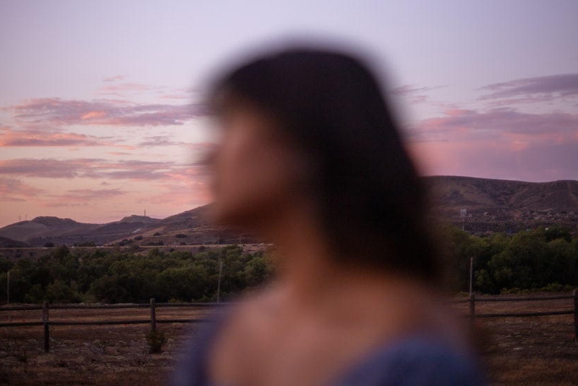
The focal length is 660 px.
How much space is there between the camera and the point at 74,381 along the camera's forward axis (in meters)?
10.5

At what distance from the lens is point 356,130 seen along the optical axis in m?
0.90

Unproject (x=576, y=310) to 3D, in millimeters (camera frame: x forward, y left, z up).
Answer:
(14597, -6322, -2577)

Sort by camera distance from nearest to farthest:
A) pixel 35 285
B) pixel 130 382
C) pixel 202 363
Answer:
pixel 202 363
pixel 130 382
pixel 35 285

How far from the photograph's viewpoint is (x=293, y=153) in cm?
91

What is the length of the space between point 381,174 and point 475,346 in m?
0.27

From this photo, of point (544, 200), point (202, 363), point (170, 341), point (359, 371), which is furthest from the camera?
point (544, 200)

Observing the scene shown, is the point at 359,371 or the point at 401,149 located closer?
the point at 359,371

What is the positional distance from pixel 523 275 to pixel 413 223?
35105mm

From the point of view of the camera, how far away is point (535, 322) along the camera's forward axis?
1835 centimetres

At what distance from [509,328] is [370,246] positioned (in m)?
17.6

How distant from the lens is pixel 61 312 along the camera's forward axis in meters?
25.2

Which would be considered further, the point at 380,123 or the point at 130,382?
the point at 130,382

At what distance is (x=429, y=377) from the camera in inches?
28.6

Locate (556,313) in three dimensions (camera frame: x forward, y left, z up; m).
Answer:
(16.22, -6.53, -2.95)

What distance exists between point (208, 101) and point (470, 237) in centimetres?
3473

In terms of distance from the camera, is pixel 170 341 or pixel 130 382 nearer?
pixel 130 382

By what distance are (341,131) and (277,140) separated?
0.09 metres

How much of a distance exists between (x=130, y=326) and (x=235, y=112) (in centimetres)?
2044

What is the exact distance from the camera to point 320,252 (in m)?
0.90

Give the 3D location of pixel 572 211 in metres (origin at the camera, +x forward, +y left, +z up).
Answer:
(60.28, -25.85, -1.65)

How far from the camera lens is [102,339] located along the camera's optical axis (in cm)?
1653

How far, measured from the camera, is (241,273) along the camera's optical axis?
3162cm
